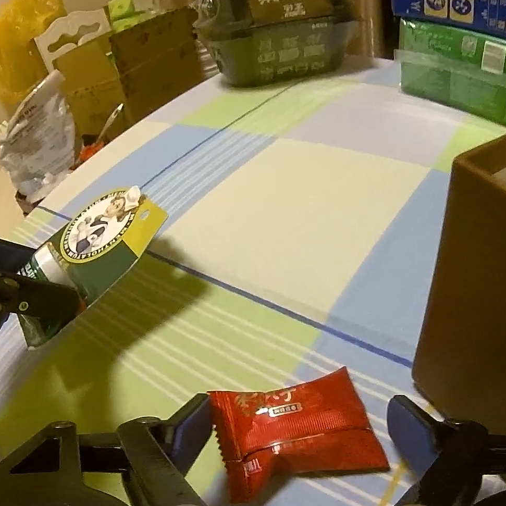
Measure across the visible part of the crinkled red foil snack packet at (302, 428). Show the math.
Real size ≈ 6.2 cm
Edge pixels: (219, 447), (367, 415)
Size in the image = √((367 - 219)² + (447 - 415)²) = 151 px
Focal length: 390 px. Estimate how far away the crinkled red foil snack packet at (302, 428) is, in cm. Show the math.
Depth = focal length × real size / size in the image = 390 × 6.2 / 151 = 16.0 cm
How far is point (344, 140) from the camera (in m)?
0.323
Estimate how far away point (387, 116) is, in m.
0.349
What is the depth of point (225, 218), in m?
0.270
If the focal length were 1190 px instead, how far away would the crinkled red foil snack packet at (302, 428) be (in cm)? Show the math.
Depth = focal length × real size / size in the image = 1190 × 6.2 / 151 = 48.9 cm
